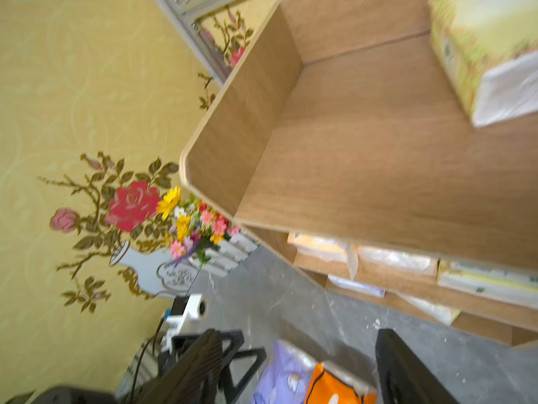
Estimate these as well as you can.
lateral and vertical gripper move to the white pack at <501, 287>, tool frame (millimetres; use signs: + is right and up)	(+191, -70)
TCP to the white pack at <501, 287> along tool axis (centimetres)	10.2
